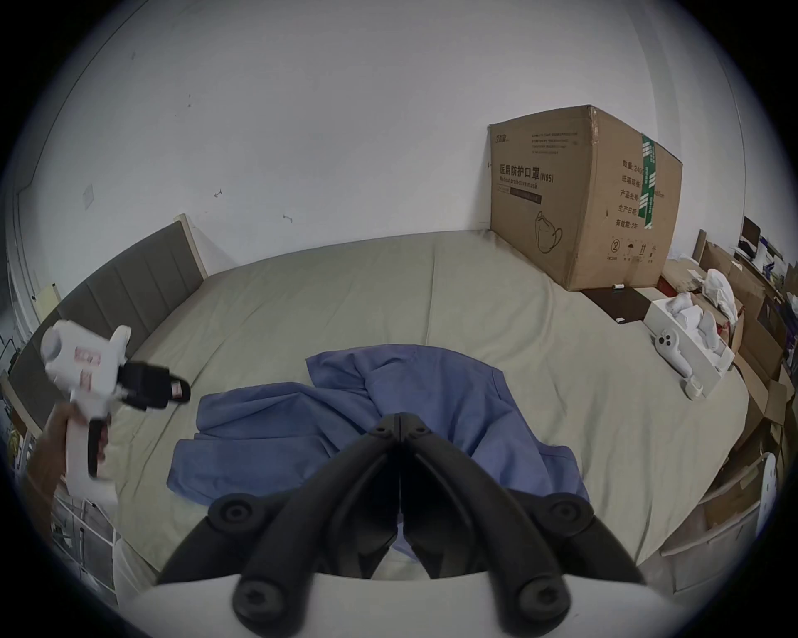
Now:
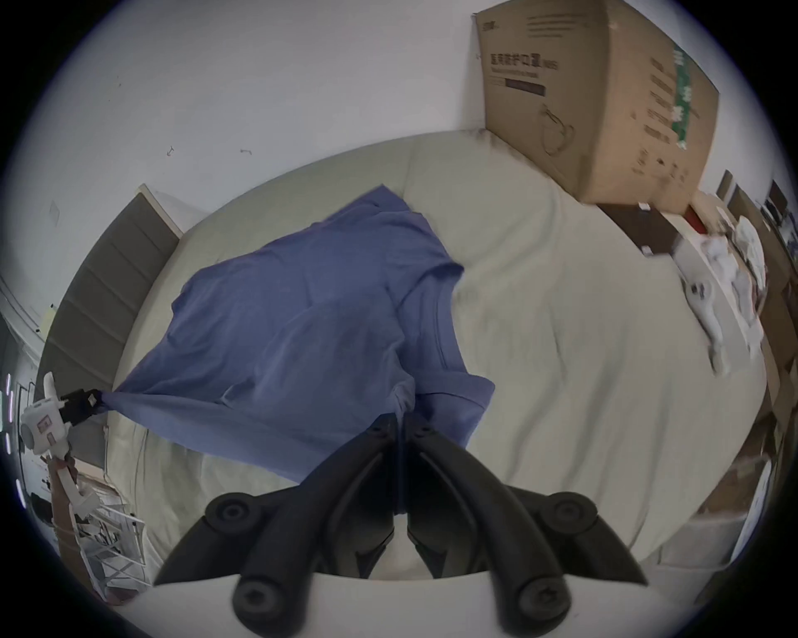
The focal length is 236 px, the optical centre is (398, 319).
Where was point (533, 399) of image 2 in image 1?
[543, 427]
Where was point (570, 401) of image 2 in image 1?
[570, 427]
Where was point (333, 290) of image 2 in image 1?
[387, 349]
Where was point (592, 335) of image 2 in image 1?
[581, 383]
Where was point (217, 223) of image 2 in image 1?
[249, 278]
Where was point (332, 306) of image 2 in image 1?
[388, 360]
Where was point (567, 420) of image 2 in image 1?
[570, 440]
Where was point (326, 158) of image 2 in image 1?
[355, 242]
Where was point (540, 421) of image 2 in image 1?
[551, 442]
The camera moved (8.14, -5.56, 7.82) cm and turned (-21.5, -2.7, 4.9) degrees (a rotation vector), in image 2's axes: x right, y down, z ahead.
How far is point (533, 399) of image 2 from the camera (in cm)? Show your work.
Match in image 1: (543, 427)
Lens distortion: too large to triangulate
Estimated depth: about 20.6 cm
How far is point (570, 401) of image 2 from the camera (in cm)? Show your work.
Match in image 1: (570, 427)
Lens distortion: too large to triangulate
Estimated depth: about 19.5 cm
